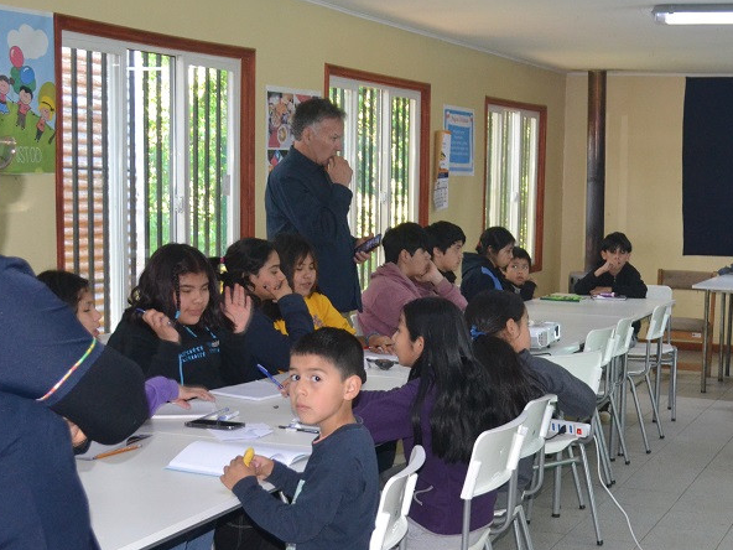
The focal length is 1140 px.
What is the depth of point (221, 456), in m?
2.744
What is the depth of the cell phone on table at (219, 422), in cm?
318.9
